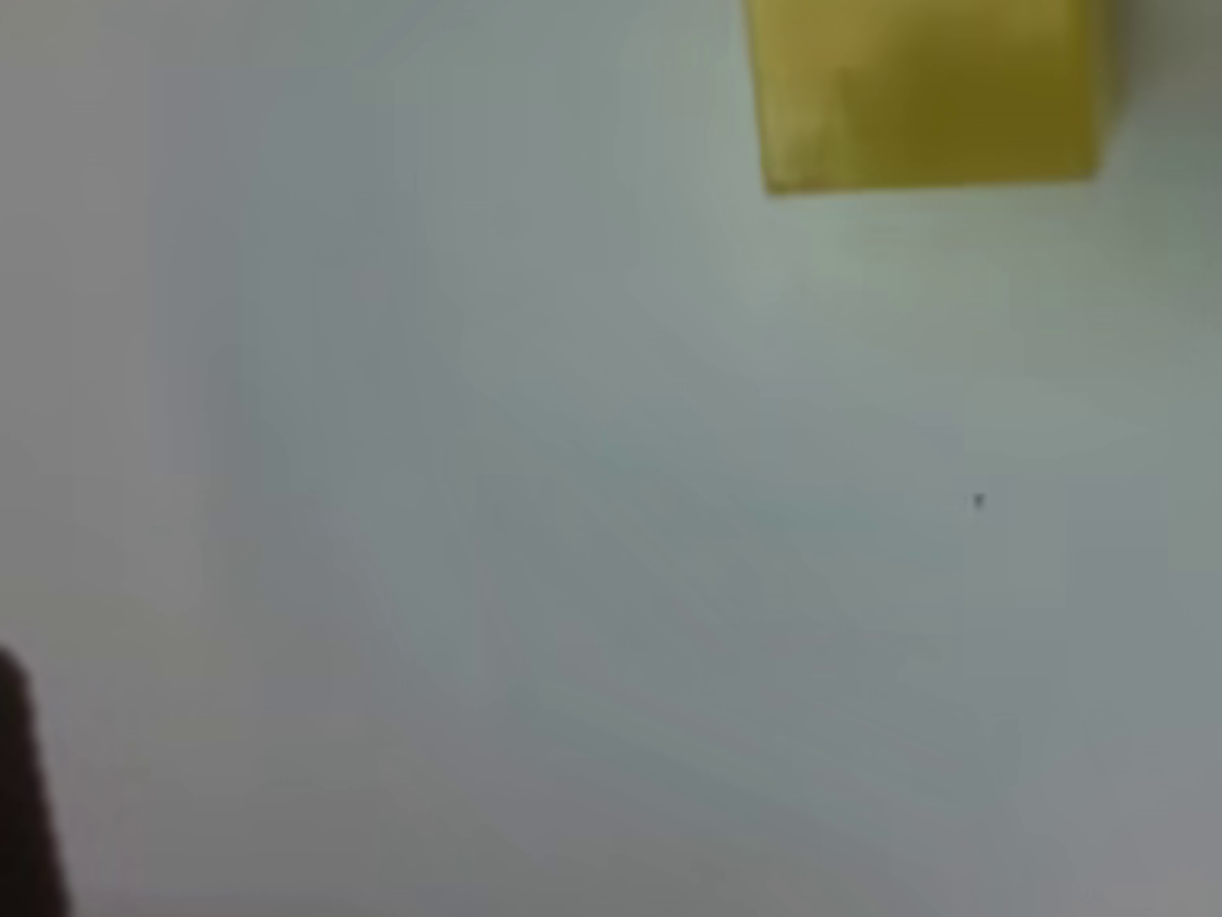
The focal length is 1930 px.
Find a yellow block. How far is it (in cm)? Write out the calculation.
Location: (924, 14)
Edge pixels: (748, 23), (1104, 4)
Size in pixels = √((1104 - 748)² + (23 - 4)²) = 357 px
Real size ≈ 4.5 cm
Distance from the camera = focal length × real size / size in pixels = 1930 × 4.5 / 357 = 24.3 cm
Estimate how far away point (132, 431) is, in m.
0.319
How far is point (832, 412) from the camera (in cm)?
29.5
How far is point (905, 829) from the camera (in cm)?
30.1
